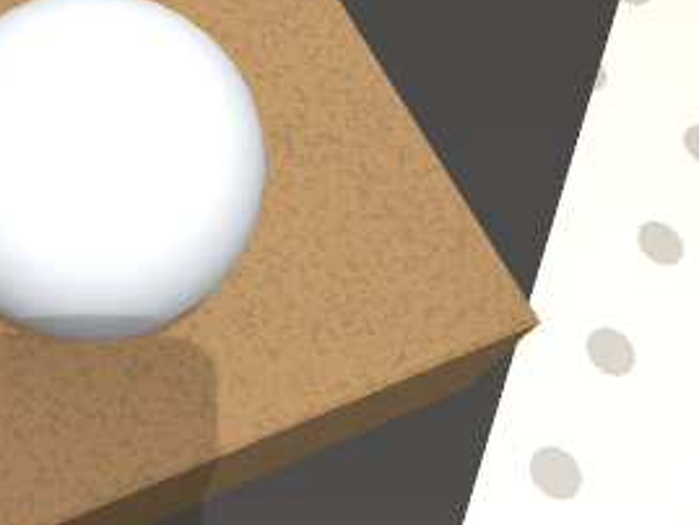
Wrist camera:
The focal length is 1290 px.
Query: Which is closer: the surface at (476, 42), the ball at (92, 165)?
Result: the ball at (92, 165)
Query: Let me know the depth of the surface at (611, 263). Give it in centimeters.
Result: 23.0 cm
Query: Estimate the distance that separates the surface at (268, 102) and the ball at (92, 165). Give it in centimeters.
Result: 6.1 cm
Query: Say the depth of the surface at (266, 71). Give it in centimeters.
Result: 18.9 cm
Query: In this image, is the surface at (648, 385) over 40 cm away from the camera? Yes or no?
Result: no
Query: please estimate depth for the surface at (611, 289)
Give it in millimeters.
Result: 227 mm
